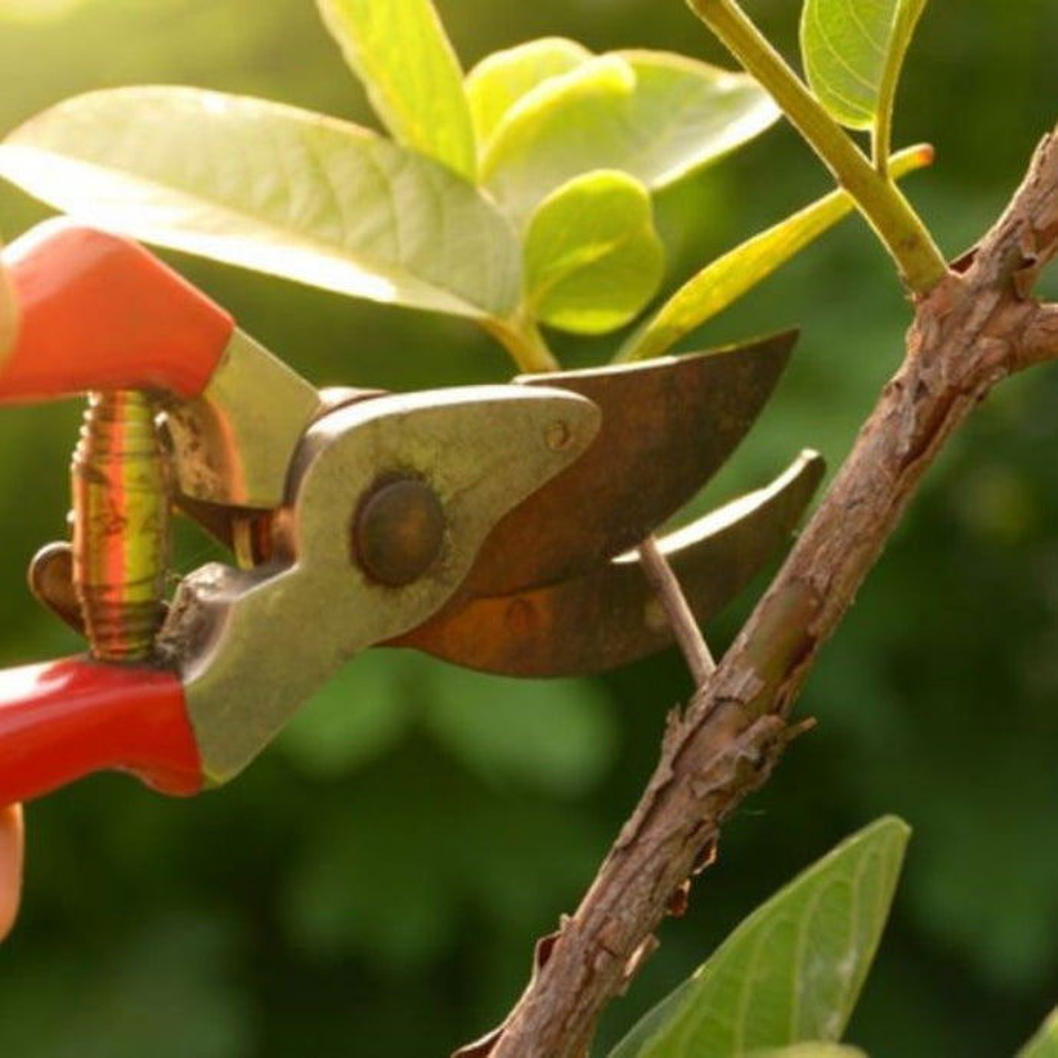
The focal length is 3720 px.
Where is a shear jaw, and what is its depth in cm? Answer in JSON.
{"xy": [331, 558], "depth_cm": 47.6}
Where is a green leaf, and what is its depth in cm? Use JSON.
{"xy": [745, 267], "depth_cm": 47.6}
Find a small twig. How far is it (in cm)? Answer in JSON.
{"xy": [676, 612], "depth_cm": 49.3}
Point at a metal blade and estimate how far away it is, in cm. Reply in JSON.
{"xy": [621, 594], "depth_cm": 51.5}
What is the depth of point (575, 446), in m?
0.484
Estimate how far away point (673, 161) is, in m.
0.521
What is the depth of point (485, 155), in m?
0.510
